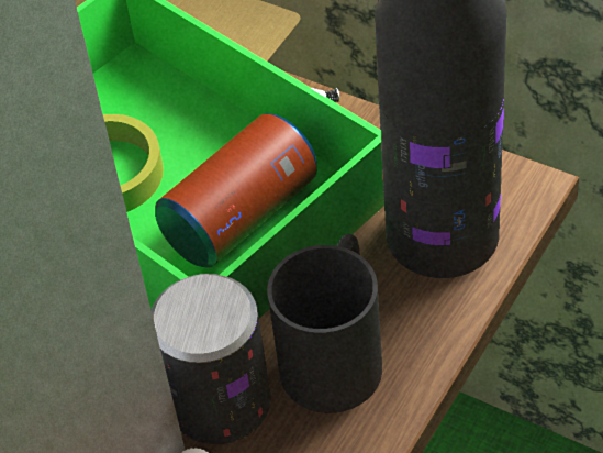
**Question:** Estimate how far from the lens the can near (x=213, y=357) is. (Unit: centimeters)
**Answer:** 104.0

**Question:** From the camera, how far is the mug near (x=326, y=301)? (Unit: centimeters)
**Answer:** 115.1

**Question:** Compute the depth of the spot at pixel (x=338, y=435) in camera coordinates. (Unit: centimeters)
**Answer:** 112.0

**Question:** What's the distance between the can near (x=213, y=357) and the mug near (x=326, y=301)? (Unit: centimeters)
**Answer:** 13.9

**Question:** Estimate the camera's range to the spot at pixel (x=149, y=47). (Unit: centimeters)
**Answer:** 137.9

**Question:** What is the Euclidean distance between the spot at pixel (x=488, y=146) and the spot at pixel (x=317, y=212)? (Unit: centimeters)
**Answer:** 14.5

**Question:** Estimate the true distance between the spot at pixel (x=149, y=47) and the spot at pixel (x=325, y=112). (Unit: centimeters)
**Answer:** 22.1

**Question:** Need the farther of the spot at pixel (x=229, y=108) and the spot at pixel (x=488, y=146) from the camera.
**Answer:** spot at pixel (x=229, y=108)

